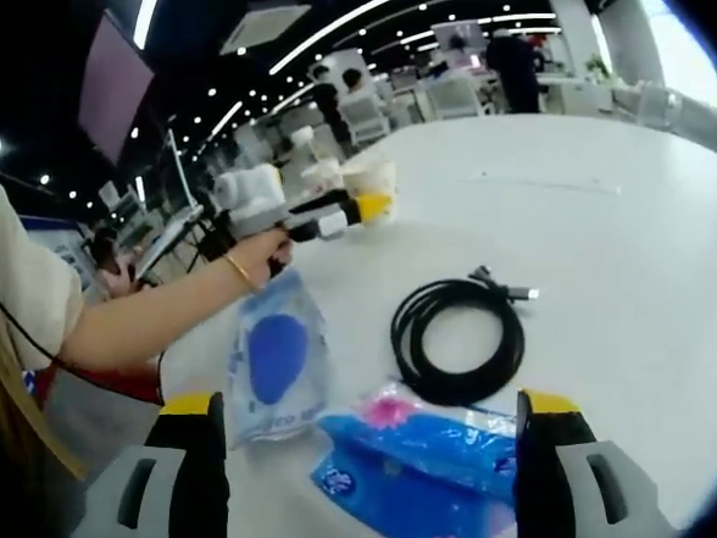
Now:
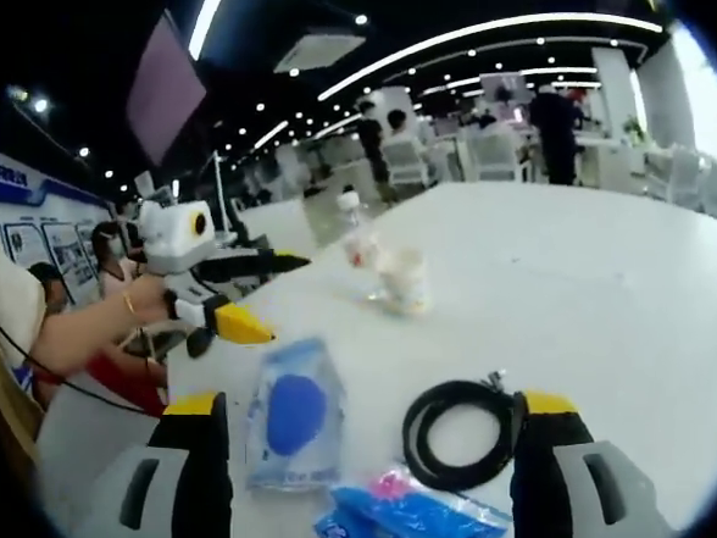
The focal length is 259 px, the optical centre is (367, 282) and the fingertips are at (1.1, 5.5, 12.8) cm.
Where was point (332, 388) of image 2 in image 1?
[310, 317]
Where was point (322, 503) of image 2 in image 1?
[317, 445]
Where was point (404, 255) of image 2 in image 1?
[372, 164]
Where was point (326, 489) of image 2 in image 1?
[317, 426]
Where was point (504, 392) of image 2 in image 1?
[496, 285]
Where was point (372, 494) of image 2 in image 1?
[370, 423]
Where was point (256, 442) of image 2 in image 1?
[241, 395]
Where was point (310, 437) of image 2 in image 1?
[294, 375]
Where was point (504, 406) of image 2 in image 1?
[501, 300]
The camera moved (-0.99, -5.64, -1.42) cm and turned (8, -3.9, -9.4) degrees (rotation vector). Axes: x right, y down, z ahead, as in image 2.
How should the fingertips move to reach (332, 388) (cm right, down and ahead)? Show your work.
In image 1: (310, 317)
Lens distortion: too large to triangulate
Estimated depth ≈ 27.5 cm
Right of the camera ≈ -4.0 cm
Down from the camera ≈ 12.0 cm
From the fingertips = (right, down, depth) − fingertips = (-4.0, 12.0, 27.5) − (1.1, 5.5, 12.8) = (-5.1, 6.5, 14.7) cm
Between the fingers? no
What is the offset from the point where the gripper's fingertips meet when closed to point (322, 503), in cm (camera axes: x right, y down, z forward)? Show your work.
In image 1: (317, 445)
Lens distortion: too large to triangulate
Estimated depth ≈ 16.7 cm
Right of the camera ≈ -4.1 cm
Down from the camera ≈ 19.8 cm
From the fingertips = (right, down, depth) − fingertips = (-4.1, 19.8, 16.7) − (1.1, 5.5, 12.8) = (-5.2, 14.3, 3.9) cm
Between the fingers? no
